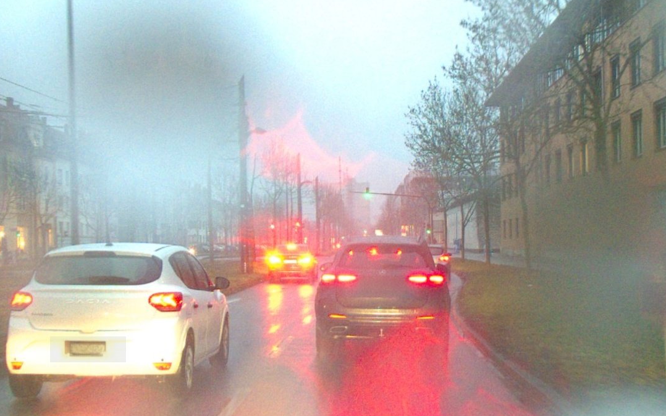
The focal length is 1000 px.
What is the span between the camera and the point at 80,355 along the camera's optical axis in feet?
29.1

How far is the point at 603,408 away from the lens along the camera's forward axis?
8.58m

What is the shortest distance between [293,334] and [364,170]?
222cm

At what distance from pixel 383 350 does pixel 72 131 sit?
801cm

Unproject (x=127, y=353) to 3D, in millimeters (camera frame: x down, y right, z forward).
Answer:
(1236, -1817, 8920)

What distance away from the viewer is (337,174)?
1295 centimetres

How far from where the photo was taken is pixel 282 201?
1288cm

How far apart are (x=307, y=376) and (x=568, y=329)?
5.18 m

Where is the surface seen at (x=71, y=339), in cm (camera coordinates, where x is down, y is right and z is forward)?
(111, -230, 892)

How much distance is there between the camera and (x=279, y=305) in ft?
42.0

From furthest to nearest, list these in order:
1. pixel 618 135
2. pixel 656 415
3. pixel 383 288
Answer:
pixel 383 288
pixel 618 135
pixel 656 415

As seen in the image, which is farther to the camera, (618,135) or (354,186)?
(354,186)

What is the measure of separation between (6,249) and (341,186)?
4974mm

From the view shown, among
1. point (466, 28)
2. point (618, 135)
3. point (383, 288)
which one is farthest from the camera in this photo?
point (466, 28)

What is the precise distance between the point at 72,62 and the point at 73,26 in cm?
62

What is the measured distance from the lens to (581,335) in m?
14.4

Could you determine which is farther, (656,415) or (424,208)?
(424,208)

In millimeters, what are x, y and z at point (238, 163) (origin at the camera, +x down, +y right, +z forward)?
(-1617, -3609, 38669)

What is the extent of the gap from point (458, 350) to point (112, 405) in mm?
5224

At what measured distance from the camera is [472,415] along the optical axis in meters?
12.6

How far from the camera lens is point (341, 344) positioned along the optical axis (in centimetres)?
1291

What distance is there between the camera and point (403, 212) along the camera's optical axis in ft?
42.3

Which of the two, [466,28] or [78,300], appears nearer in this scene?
[78,300]
